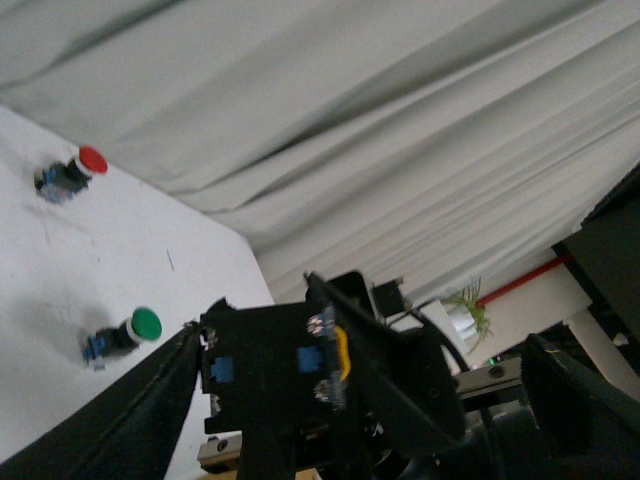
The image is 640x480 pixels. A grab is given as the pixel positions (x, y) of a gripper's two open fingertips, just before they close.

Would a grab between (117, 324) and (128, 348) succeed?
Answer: No

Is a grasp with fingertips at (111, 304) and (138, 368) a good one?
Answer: Yes

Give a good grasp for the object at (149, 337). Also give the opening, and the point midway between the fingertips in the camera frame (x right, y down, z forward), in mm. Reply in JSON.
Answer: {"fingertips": [[111, 311], [140, 360]], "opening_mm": 59, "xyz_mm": [-201, 93, 409]}

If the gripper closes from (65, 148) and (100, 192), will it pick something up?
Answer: Yes

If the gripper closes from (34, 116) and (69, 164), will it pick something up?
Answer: No

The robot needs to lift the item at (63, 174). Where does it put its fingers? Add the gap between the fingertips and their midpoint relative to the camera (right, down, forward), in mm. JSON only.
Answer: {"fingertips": [[72, 150], [83, 195]], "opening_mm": 68, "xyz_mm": [-289, -88, 471]}

